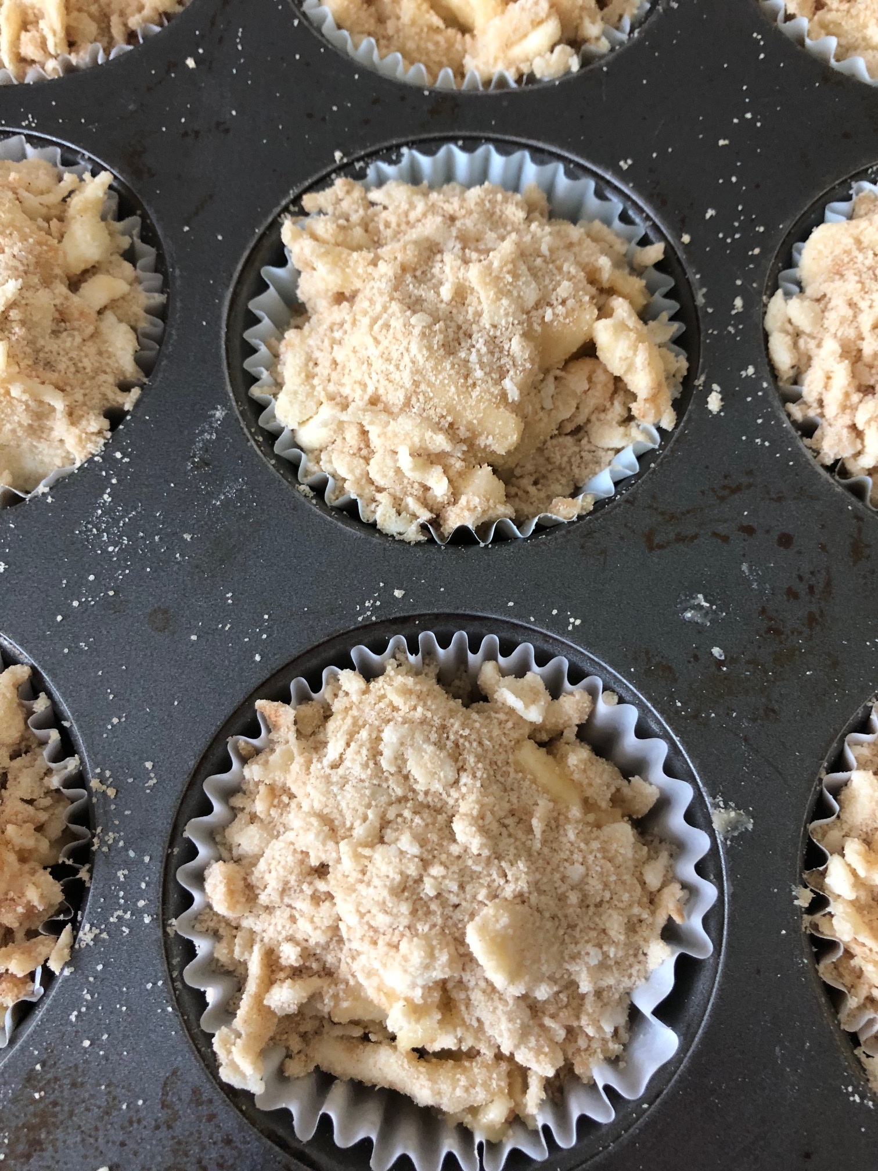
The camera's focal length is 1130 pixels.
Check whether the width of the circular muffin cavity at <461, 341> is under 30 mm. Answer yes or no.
no

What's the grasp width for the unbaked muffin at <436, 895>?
61 mm

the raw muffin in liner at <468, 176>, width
64 mm

